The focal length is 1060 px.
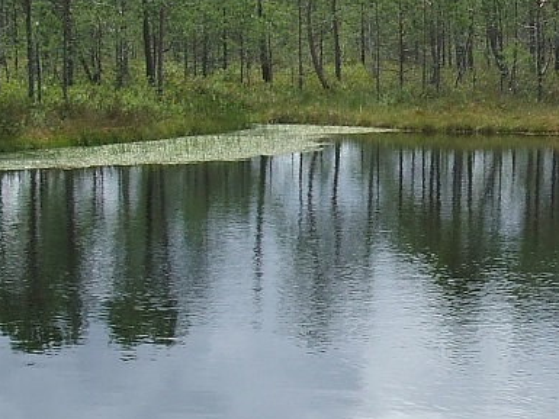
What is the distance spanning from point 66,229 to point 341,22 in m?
48.4

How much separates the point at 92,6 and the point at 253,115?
9492 mm

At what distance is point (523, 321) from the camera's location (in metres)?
14.9

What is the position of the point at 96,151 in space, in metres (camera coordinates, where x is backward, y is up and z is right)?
(-38.02, 2.05, -6.16)

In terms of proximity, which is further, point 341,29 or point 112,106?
point 341,29

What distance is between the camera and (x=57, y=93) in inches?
1864

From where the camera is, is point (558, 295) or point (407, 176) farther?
point (407, 176)

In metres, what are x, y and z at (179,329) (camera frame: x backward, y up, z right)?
(-15.09, -1.63, -1.31)

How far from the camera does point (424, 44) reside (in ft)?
198

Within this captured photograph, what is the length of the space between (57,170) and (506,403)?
23234mm

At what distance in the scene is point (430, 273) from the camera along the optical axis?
18.3 meters

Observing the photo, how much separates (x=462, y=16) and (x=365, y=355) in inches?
1711

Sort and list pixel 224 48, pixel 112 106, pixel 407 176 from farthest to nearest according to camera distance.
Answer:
pixel 224 48
pixel 112 106
pixel 407 176

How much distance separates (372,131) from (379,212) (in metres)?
23.8

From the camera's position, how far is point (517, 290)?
16745mm

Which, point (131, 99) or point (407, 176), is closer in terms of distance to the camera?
point (407, 176)

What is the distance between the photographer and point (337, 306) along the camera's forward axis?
16.2 metres

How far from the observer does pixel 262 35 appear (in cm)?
6226

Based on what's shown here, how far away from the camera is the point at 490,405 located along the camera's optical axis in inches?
454

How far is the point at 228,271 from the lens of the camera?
741 inches

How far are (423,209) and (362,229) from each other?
312cm

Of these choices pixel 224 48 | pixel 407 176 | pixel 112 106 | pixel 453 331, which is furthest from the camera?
pixel 224 48

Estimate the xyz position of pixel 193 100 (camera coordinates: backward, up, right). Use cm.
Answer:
(-4913, 496, -376)
